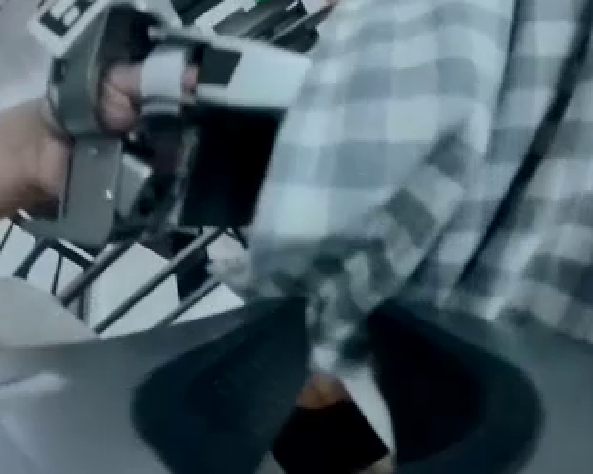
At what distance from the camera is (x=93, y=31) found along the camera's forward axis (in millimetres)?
96

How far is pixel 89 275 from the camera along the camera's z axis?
826mm

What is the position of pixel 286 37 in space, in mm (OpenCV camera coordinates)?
(-39, -504, 626)

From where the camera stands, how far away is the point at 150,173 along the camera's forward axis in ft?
0.423

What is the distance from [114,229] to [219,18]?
624.2 centimetres

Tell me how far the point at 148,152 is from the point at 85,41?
2.38 inches

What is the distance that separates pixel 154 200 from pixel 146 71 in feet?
0.209

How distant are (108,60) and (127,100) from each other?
2.0 centimetres

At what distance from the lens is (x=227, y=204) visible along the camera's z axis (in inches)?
6.48

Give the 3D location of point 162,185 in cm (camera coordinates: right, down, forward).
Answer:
(-7.0, -2.4, 14.5)

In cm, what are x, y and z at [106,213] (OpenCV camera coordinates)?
(-8.8, -0.7, 12.5)

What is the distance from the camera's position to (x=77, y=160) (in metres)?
0.119

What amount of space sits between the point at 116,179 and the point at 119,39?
64 mm

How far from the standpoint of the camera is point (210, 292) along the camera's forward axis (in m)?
1.101

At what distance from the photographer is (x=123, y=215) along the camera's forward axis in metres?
0.130

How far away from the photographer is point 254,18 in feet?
15.748

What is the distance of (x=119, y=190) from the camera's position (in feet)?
0.416
